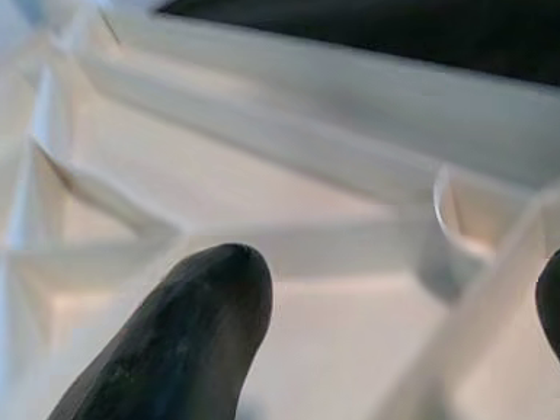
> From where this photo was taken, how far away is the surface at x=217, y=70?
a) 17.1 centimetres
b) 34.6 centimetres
b) 34.6 centimetres
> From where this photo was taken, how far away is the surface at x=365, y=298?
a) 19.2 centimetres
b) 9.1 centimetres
a) 19.2 centimetres
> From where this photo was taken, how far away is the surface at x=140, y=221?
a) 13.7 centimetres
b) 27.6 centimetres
b) 27.6 centimetres
